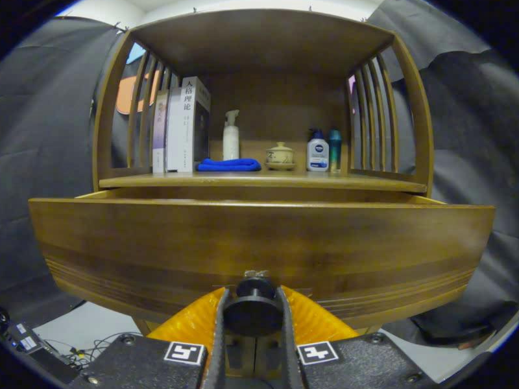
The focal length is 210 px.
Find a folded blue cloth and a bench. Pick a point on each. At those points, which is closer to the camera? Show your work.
Folded blue cloth: at (228, 165), depth ≈ 46.2 cm
Bench: at (263, 181), depth ≈ 26.3 cm
Depths: 26.3 < 46.2
Answer: bench
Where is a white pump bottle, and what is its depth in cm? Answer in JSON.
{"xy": [231, 137], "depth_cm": 53.5}
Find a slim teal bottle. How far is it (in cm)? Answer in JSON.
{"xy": [335, 148], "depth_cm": 55.7}
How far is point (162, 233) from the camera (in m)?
0.140
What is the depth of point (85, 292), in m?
0.160
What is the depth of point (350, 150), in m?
0.559
